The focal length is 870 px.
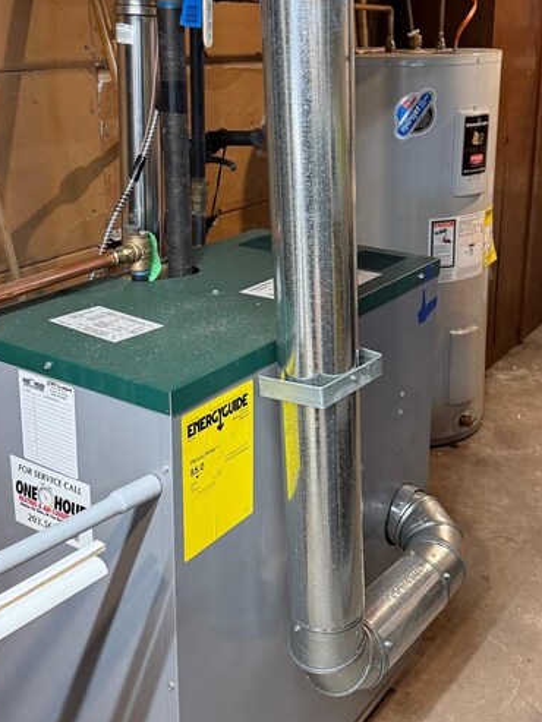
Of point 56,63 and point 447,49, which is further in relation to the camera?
point 447,49

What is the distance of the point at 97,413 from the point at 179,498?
0.51ft

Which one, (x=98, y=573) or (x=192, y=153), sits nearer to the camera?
(x=98, y=573)

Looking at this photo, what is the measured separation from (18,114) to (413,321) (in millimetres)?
1053

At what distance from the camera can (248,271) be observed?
154 centimetres

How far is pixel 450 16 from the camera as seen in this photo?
2.92 metres

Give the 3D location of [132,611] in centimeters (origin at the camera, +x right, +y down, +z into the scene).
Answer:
(-18, 33, 121)

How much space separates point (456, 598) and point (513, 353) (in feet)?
5.60

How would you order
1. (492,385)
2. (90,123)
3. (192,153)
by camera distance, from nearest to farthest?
(192,153)
(90,123)
(492,385)

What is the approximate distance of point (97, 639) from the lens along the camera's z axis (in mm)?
1272

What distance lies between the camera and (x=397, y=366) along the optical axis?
62.7 inches

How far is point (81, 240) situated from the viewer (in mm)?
2221

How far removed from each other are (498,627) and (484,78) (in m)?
1.52

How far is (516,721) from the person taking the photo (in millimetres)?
1815

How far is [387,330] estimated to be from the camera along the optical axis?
1.52 metres

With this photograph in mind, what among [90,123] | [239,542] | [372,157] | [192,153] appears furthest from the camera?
[372,157]

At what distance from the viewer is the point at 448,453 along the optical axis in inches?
112

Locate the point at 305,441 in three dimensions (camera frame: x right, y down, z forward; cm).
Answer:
(5, 11, 117)

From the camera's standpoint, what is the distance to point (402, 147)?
2520mm

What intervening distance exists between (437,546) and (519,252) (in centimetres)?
218

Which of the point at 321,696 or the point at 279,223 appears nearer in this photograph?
the point at 279,223

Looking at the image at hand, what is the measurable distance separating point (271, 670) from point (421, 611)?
292 mm

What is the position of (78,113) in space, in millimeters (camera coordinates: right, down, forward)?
(-478, -613, 2113)
